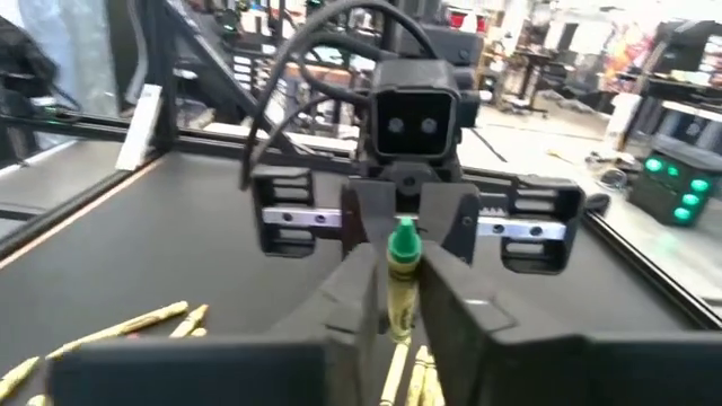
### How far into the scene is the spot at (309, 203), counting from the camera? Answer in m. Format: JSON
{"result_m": 0.221}

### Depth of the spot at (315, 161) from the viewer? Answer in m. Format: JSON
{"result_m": 0.641}

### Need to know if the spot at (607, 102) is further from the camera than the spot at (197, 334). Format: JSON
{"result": true}

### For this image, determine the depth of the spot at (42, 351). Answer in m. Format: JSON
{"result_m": 0.267}

